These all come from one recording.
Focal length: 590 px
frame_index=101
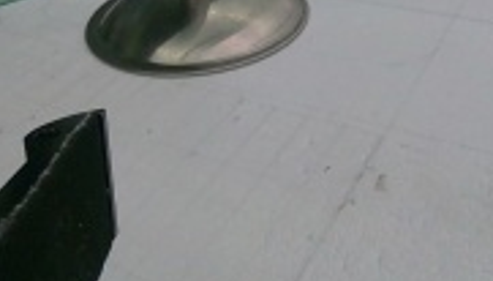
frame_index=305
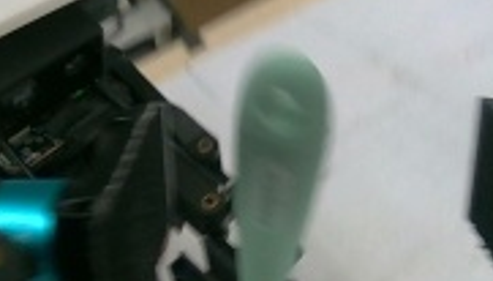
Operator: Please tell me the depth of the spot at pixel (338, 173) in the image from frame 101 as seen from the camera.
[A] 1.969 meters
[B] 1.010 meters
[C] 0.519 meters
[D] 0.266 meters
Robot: [D]
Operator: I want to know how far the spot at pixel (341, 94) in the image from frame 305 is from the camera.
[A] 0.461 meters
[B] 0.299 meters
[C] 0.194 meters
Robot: [A]
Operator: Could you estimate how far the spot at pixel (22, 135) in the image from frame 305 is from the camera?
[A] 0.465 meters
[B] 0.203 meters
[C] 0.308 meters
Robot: [B]
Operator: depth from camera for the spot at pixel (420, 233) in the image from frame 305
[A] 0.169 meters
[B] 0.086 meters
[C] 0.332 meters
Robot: [C]
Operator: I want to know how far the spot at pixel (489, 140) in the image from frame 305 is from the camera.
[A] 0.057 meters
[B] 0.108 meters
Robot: [B]
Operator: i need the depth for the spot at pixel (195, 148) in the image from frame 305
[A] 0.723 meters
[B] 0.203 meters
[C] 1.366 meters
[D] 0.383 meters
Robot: [B]
